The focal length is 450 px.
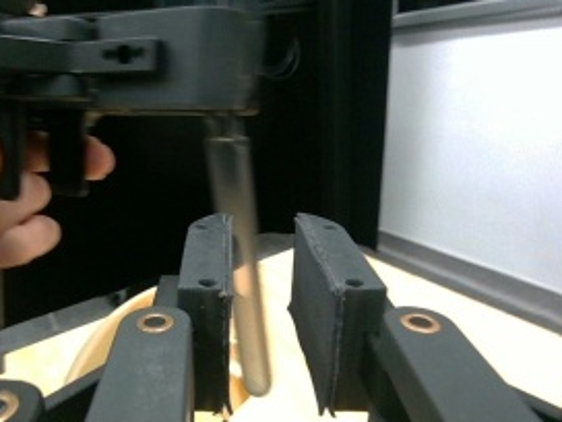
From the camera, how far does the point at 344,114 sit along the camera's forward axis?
165.3 centimetres

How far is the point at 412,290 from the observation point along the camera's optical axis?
613 mm

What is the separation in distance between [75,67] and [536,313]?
1770 mm

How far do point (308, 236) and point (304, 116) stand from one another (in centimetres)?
160.3

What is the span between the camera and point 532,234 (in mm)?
1586

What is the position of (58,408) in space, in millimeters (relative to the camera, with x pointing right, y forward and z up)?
(-31, 59, -28)

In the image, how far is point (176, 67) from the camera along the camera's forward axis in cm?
10.3

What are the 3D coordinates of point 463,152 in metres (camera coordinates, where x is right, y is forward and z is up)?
(0.641, 1.694, 0.208)

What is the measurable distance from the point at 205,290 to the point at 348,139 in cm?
166.9

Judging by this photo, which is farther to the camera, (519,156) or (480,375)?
(519,156)

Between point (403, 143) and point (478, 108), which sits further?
point (403, 143)

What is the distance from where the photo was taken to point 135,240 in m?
1.39

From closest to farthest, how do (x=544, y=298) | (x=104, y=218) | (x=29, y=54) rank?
(x=29, y=54) < (x=104, y=218) < (x=544, y=298)

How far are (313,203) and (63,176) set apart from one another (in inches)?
63.94

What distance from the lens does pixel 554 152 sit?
4.811ft

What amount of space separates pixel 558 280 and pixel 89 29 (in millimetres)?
1748

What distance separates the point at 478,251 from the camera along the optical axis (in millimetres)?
1758

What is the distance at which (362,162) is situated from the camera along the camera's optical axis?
1713 millimetres

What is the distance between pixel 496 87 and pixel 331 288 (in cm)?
166.4

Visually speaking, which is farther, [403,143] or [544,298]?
[403,143]

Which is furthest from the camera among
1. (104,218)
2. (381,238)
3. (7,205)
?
(381,238)

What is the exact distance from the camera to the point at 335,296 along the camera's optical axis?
0.07m

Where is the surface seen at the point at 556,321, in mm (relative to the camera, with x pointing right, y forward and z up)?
(875, 1545, -357)
